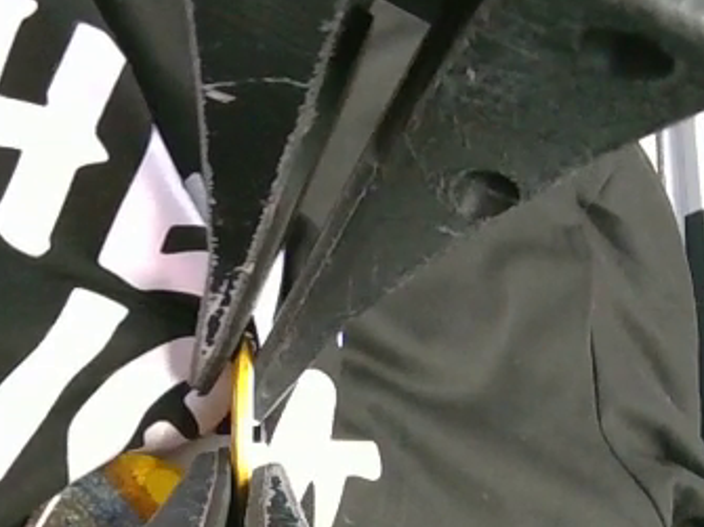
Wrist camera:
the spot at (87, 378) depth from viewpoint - 0.15 metres
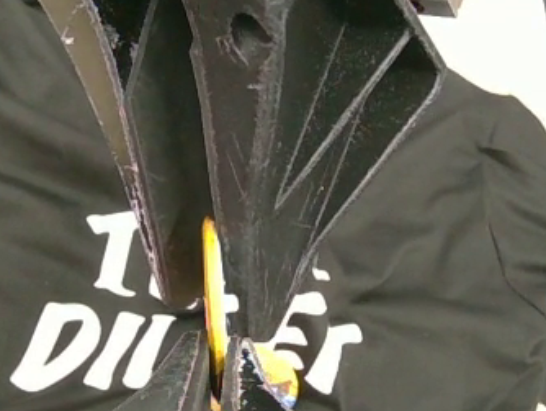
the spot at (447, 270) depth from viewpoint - 0.37 metres
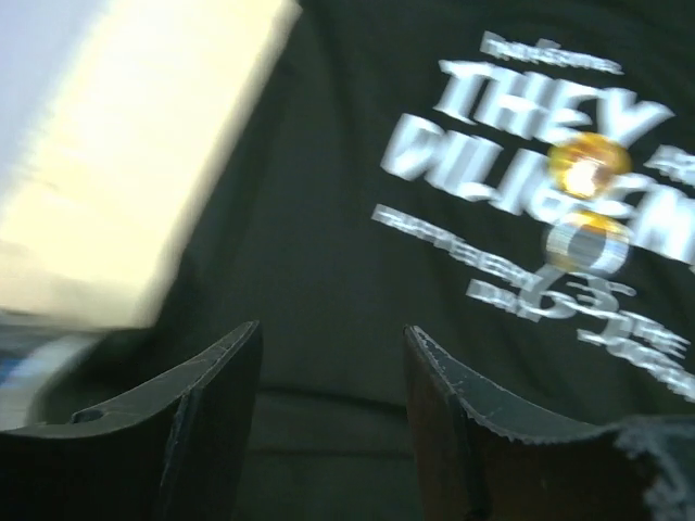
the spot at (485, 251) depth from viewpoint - 0.29 metres
